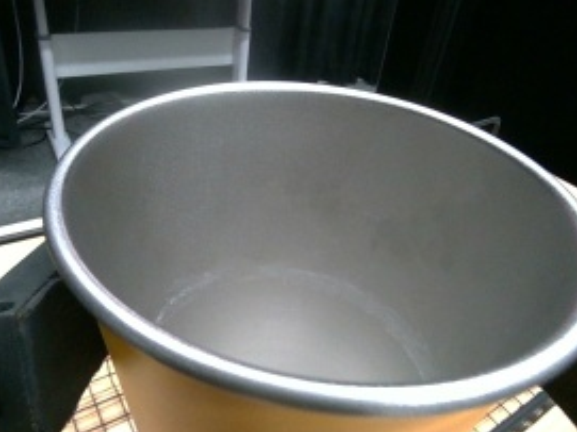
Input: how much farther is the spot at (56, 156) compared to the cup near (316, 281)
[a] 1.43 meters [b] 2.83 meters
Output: [a] 1.43 meters
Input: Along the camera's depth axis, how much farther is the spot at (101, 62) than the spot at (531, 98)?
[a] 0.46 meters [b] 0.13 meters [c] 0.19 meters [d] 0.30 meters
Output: [d] 0.30 meters
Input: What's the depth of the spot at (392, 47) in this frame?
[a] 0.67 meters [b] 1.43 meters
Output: [b] 1.43 meters
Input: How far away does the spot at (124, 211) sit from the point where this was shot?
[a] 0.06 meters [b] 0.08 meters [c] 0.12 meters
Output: [b] 0.08 meters
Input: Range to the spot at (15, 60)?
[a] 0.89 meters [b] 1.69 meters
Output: [b] 1.69 meters
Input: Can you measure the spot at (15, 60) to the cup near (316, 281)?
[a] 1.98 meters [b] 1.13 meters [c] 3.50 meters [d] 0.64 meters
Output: [a] 1.98 meters
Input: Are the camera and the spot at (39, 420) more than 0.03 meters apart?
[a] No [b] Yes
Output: [b] Yes
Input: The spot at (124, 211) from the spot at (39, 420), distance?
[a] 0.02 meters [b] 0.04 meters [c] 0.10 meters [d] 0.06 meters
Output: [b] 0.04 meters
